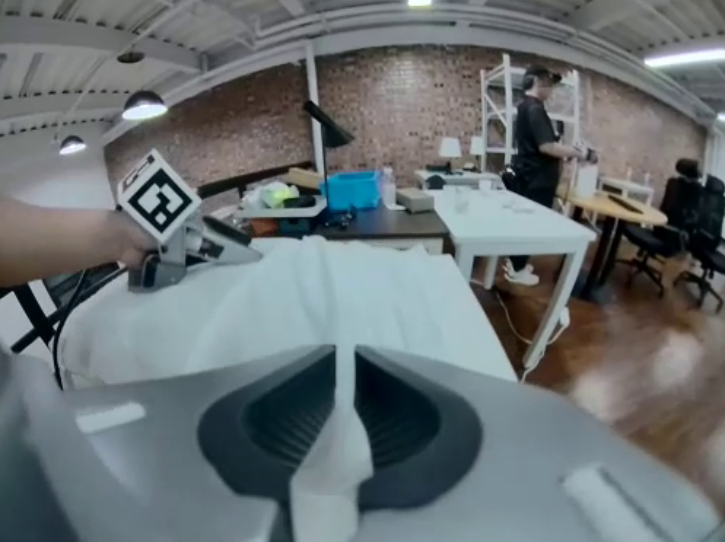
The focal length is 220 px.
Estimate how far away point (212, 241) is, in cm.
26.3
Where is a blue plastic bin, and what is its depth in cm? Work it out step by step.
Location: (349, 190)
Edge pixels: (329, 192), (378, 189)
Size in pixels = √((378 − 329)² + (192 − 189)²) = 49 px
Real size ≈ 25.2 cm
Distance from the camera = focal length × real size / size in pixels = 220 × 25.2 / 49 = 113.1 cm
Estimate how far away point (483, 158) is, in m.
2.283
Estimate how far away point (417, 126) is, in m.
2.497
